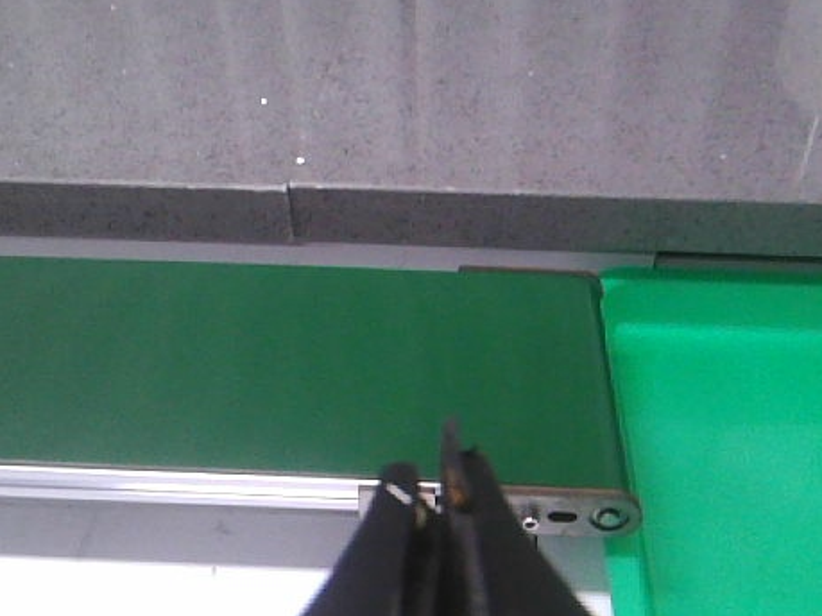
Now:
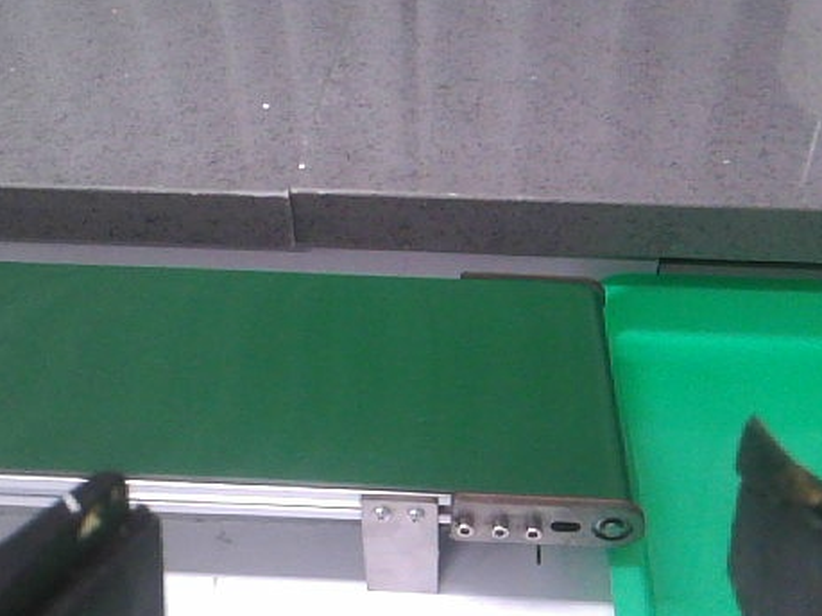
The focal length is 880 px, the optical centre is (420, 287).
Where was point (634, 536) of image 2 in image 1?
[631, 526]
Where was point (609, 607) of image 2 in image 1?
[606, 597]
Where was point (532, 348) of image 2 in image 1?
[530, 340]
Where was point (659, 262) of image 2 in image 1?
[656, 255]
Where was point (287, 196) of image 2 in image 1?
[285, 190]
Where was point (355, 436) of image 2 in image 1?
[353, 427]
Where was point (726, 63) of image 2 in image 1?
[723, 59]
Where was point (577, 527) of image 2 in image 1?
[574, 517]
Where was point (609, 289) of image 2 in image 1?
[607, 282]
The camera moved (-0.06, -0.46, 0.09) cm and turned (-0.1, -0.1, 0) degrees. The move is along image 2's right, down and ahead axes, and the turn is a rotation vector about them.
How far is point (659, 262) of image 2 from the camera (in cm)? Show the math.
Same point in image 1: (656, 255)
Lens distortion: small
With the camera's turn undone = (656, 255) rotated by (0.1, 0.1, 0) degrees = (658, 253)
Shift in y = 253 - 262 = -9 px, too small to triangulate
Estimated depth ≈ 55.1 cm
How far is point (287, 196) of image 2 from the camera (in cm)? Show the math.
Same point in image 1: (285, 190)
Lens distortion: small
With the camera's turn undone = (285, 190) rotated by (0.1, 0.1, 0) degrees = (287, 188)
Shift in y = 188 - 196 = -8 px, too small to triangulate
Estimated depth ≈ 52.1 cm
